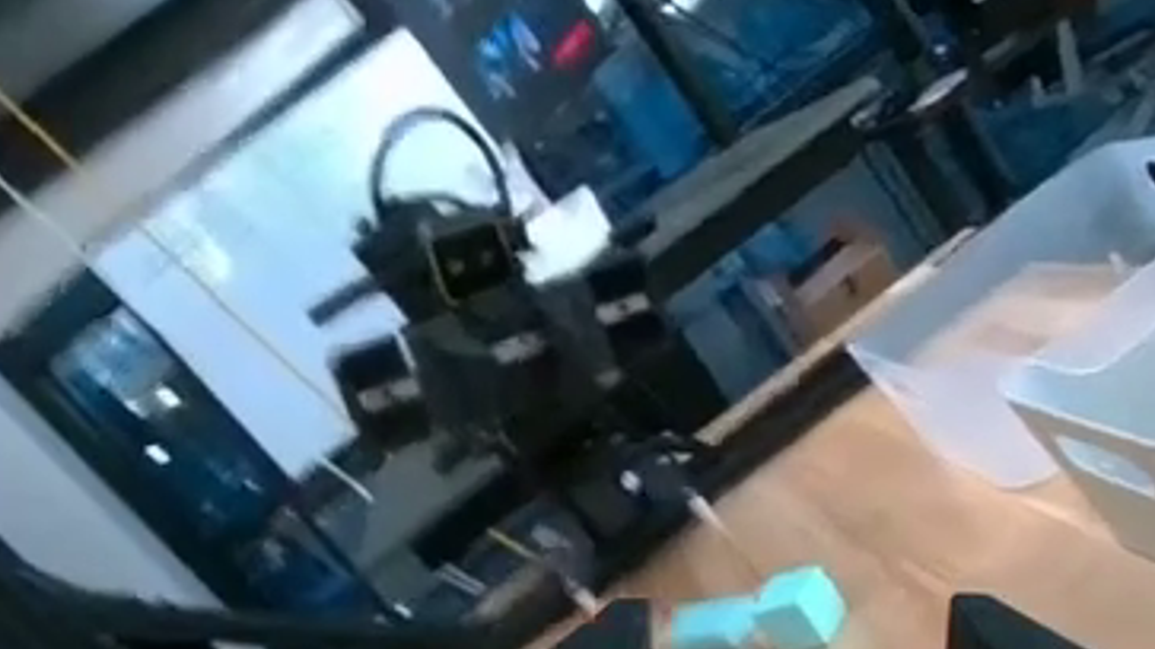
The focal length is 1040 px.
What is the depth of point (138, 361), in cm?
318.1
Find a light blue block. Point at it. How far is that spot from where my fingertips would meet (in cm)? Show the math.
Where the fingertips would meet: pixel (818, 636), depth ≈ 10.9 cm
Light blue block: pixel (800, 612), depth ≈ 50.8 cm
Forward = object depth − fingertip depth = 50.8 − 10.9 = 39.9 cm
Right of the fingertips ≈ 3.0 cm
Down from the fingertips ≈ 5.6 cm
Distance = √(forward² + right² + down²) = √(39.9² + 3.0² + 5.6²) = 40.4 cm
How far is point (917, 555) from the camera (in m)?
0.535
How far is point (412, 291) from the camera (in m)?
0.604
